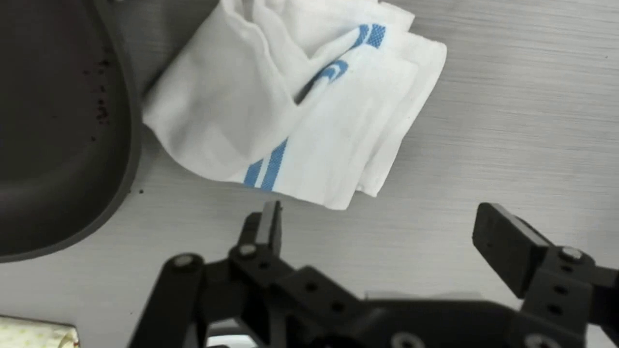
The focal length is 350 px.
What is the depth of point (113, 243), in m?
0.348
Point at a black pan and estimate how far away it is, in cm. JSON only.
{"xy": [69, 117], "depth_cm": 27.1}
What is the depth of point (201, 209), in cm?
32.9
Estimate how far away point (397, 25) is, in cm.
23.8
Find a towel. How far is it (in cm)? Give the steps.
Position in the image: (284, 102)
Endpoints: (174, 60), (414, 119)
Apparent span = sqrt((414 - 174)**2 + (119 - 60)**2) = 247 px
Actual span ~ 18.1 cm
Depth = focal length * actual span / apparent span = 350 * 18.1 / 247 = 25.6 cm
